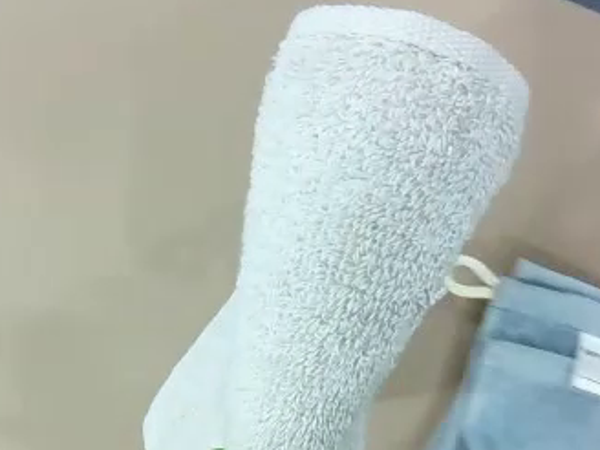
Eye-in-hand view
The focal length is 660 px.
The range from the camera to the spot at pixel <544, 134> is 35.7 centimeters.
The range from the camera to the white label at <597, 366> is 33.0 centimeters.
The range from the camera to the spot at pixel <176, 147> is 39.3 centimeters.
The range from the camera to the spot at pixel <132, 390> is 39.5 centimeters.
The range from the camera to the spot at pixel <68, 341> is 40.3 centimeters.
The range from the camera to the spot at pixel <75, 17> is 40.8 centimeters.
